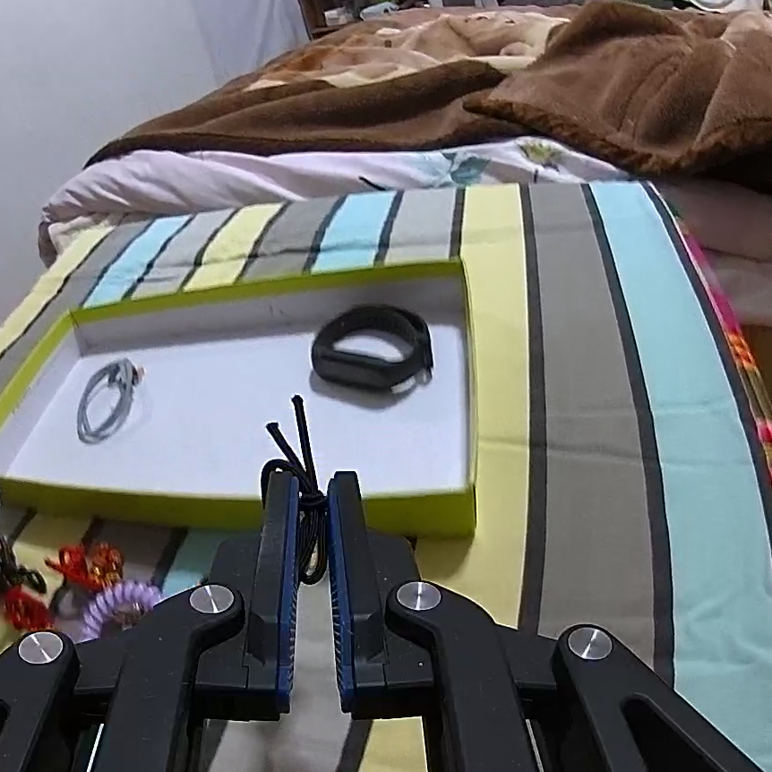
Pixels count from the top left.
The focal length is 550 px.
Compared to 30 millimetres, is the black wristband located at [357, 370] wider? Format: JSON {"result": true}
Check which of the black wristband located at [357, 370] and the striped bed cover is farther from the camera. Format: JSON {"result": "black wristband"}
the depth at the brown blanket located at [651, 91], in millimeters? Format: JSON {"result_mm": 478}
